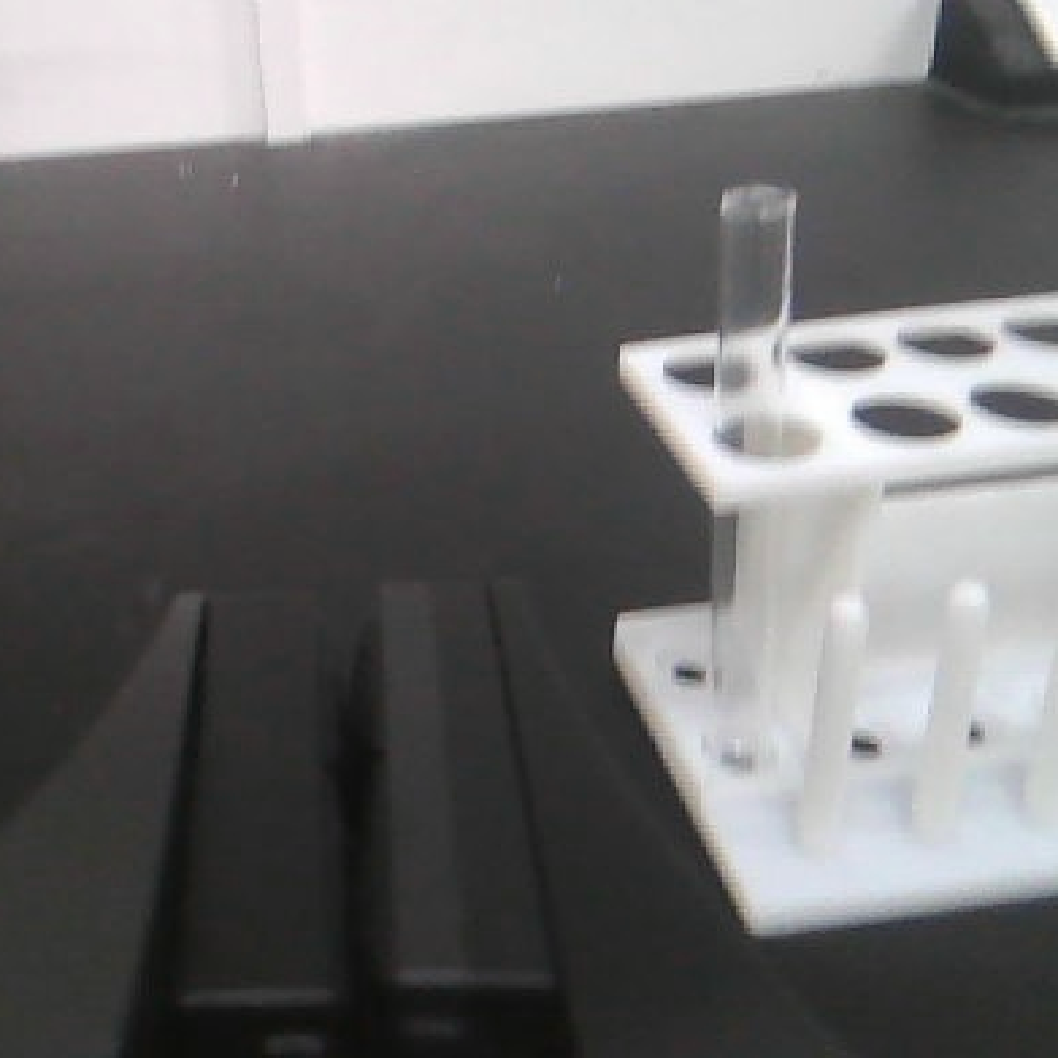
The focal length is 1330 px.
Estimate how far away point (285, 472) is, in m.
0.482
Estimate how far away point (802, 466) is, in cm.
29.2
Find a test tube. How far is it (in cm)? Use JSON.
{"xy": [759, 215], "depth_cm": 28.2}
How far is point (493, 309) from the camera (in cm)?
60.0
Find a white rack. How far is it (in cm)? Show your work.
Pixel: (994, 545)
Opposite edges: (908, 312), (973, 901)
Span in pixels = sqrt((973 - 908)^2 + (901 - 312)^2) = 593 px
True span: about 14.2 cm
Depth = focal length * true span / span in pixels = 1330 * 14.2 / 593 = 31.8 cm
